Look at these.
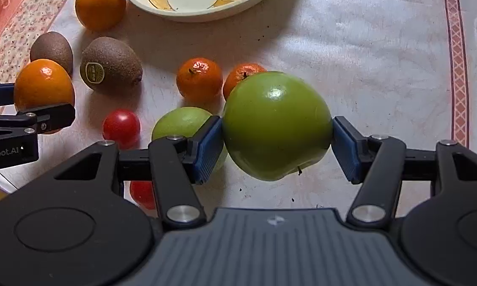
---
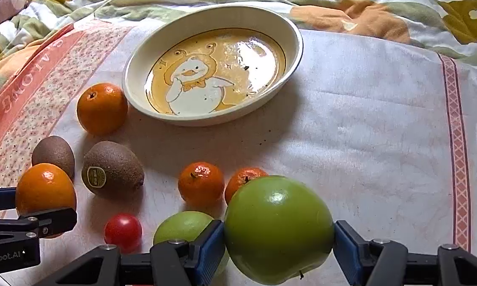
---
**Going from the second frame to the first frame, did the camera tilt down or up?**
down

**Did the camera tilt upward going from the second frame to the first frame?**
no

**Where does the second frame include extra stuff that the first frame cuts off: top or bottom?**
top

